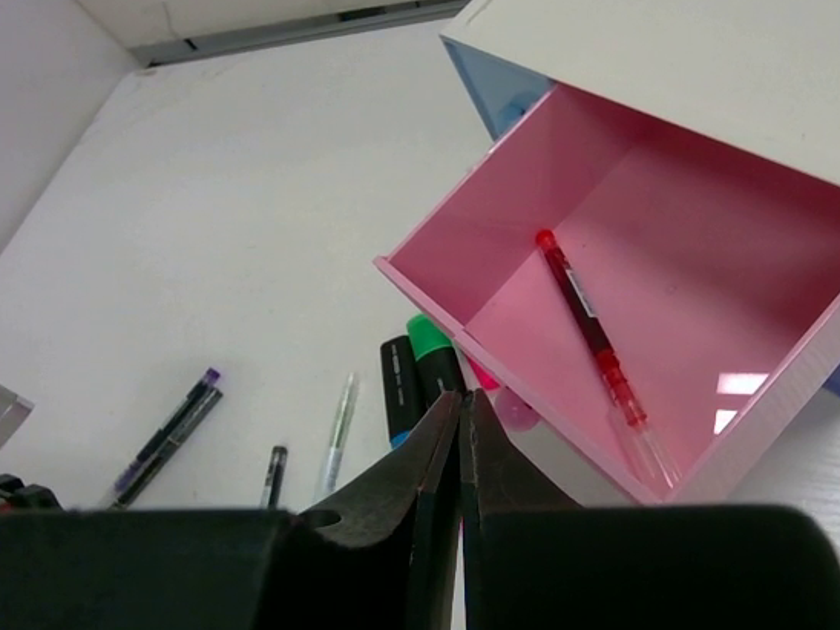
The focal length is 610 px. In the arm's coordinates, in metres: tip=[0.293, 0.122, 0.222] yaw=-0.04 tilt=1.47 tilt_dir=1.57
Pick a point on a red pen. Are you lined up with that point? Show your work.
Red pen: at (647, 451)
Spot straight below the gripper: (623, 567)
Offset right in the image ≈ 0.030 m
Offset up in the image ≈ 0.024 m
Image right, in the arm's axes = (cos(yaw), sin(yaw)) = (cos(-0.04), sin(-0.04)) = (0.999, -0.040)
Image up, in the arm's axes = (-sin(yaw), cos(yaw)) = (0.040, 0.999)
Move = offset right · image right + offset up · image up = 0.030 · (0.999, -0.040) + 0.024 · (0.040, 0.999) = (0.031, 0.023) m
Target = tip + move = (0.293, 0.122) + (0.031, 0.023) = (0.324, 0.145) m
Distance to move = √(0.031² + 0.023²) = 0.039 m
Lined up (within 0.02 m)? 0.039 ≥ 0.02, so no
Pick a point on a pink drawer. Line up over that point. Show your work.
Pink drawer: at (733, 273)
Spot straight below the gripper: (623, 567)
Offset right in the image ≈ 0.079 m
Offset up in the image ≈ 0.096 m
Image right, in the arm's axes = (cos(yaw), sin(yaw)) = (cos(-0.04), sin(-0.04)) = (0.999, -0.040)
Image up, in the arm's axes = (-sin(yaw), cos(yaw)) = (0.040, 0.999)
Move = offset right · image right + offset up · image up = 0.079 · (0.999, -0.040) + 0.096 · (0.040, 0.999) = (0.083, 0.093) m
Target = tip + move = (0.293, 0.122) + (0.083, 0.093) = (0.376, 0.215) m
Distance to move = √(0.083² + 0.093²) = 0.125 m
Lined up to begin with (within 0.02 m)? 0.125 ≥ 0.02, so no
